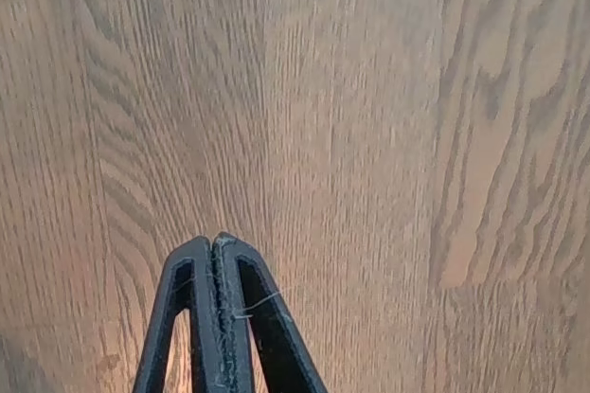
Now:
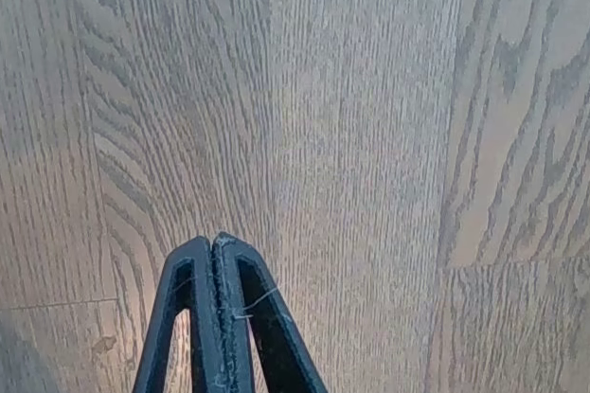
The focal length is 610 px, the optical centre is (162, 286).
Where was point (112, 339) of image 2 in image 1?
[115, 357]
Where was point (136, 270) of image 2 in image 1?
[139, 290]
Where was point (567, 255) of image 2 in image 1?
[554, 275]
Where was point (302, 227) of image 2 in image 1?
[298, 248]
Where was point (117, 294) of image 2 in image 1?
[121, 313]
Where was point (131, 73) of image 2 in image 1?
[134, 103]
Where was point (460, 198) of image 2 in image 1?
[449, 220]
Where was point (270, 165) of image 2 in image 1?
[266, 189]
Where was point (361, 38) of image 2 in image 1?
[350, 70]
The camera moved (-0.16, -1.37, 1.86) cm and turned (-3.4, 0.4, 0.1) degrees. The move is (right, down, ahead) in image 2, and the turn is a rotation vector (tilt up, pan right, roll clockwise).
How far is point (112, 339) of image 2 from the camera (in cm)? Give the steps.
Match in image 1: (115, 357)
Lens distortion: small
Without the rotation = (115, 357) rotated by (3.4, -0.4, -0.1) degrees = (111, 321)
Parallax in y = 321 − 339 = -18 px
Pixels from centre = 321 − 286 = 35 px
Depth = (focal length × move down − pixels from centre × move ahead) / parallax = (610 × (-1.37) − 35 × 1.86) / (-18) = (-835.7 − 65.1) / (-18) = -900.8 / (-18) = 50.0 cm
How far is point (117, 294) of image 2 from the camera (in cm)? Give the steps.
Match in image 1: (121, 313)
Lens distortion: small
Without the rotation = (121, 313) rotated by (3.4, -0.4, -0.1) degrees = (117, 277)
Parallax in y = 277 − 294 = -17 px
Pixels from centre = 277 − 286 = -9 px
Depth = (focal length × move down − pixels from centre × move ahead) / parallax = (610 × (-1.37) − (-9) × 1.86) / (-17) = (-835.7 − (-16.74)) / (-17) = -818.96 / (-17) = 48.2 cm
